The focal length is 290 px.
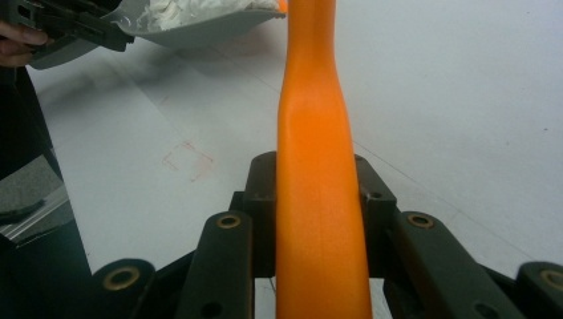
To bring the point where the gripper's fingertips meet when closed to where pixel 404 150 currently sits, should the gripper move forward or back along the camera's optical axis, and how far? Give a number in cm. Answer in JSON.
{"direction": "forward", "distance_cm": 8.8}

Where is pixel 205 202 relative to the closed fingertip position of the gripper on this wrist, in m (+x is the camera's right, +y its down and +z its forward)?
(-0.065, 0.026, 0.101)

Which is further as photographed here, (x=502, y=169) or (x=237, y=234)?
(x=502, y=169)

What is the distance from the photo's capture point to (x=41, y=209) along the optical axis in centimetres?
114.3

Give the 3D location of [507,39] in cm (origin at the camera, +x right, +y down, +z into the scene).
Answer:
(18.9, -10.0, 23.8)

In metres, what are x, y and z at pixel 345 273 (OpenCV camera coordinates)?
(0.015, 0.027, 0.068)

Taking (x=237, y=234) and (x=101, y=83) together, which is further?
(x=101, y=83)

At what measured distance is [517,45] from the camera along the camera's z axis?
23.2 centimetres

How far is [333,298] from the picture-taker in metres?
0.066

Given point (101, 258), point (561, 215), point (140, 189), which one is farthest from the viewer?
point (140, 189)

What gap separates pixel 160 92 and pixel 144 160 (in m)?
0.091

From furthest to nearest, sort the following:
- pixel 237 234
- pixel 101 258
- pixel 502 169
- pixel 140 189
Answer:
pixel 140 189
pixel 101 258
pixel 502 169
pixel 237 234

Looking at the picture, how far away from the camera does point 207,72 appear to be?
309 mm

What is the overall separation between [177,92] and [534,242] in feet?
1.007

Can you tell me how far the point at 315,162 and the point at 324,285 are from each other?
32 mm

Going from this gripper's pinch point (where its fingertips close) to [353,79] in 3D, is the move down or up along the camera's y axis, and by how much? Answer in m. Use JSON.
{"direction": "up", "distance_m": 0.077}

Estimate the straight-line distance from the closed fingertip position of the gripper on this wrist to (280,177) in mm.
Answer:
30

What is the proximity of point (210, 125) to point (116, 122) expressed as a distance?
0.364 feet

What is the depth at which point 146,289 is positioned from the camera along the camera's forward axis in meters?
0.055

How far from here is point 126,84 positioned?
13.08 inches

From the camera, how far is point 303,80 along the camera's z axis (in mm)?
96

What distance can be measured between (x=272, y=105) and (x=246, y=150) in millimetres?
51

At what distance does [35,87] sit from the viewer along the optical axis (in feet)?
1.226

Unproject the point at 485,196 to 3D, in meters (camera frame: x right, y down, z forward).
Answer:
(0.122, 0.022, 0.171)

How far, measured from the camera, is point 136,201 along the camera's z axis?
22.9cm

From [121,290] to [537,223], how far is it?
0.198 meters
